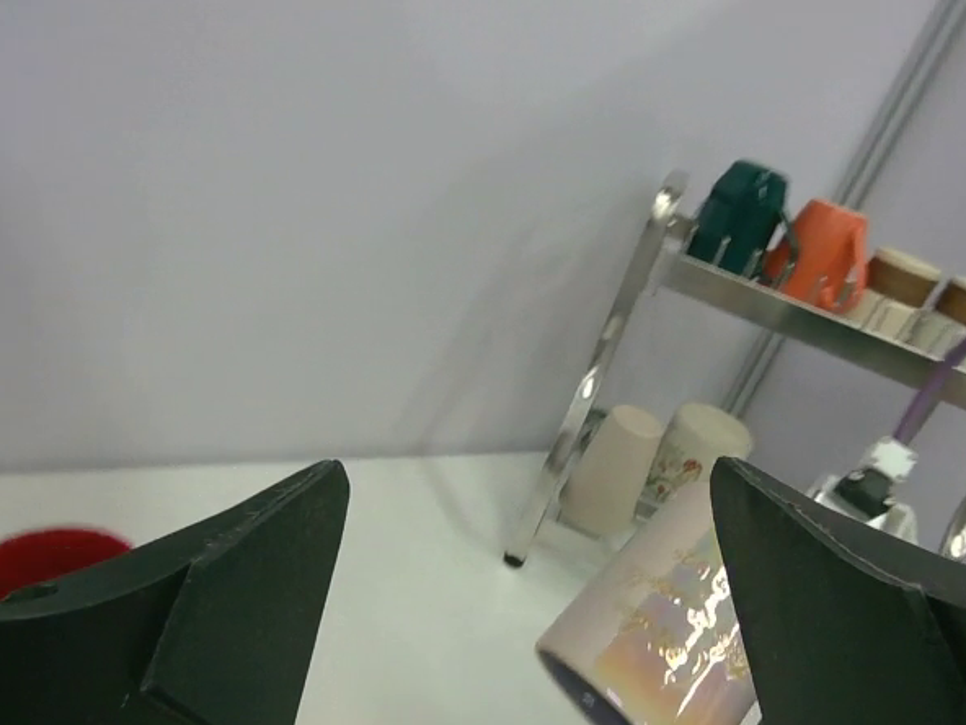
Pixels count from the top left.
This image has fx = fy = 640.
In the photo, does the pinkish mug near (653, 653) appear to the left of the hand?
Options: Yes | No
No
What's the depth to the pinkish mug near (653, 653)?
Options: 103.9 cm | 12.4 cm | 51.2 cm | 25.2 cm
25.2 cm
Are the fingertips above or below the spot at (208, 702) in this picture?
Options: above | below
above
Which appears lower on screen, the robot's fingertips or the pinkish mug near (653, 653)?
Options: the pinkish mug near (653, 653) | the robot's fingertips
the pinkish mug near (653, 653)
